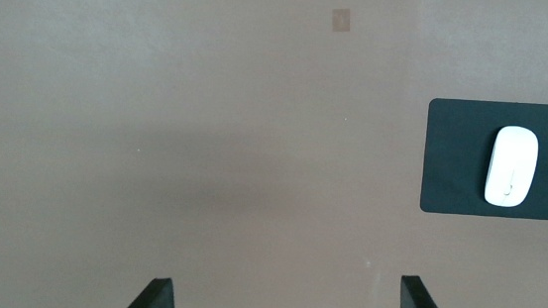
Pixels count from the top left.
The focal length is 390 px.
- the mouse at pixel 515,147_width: 60 millimetres.
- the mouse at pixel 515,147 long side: 112 millimetres.
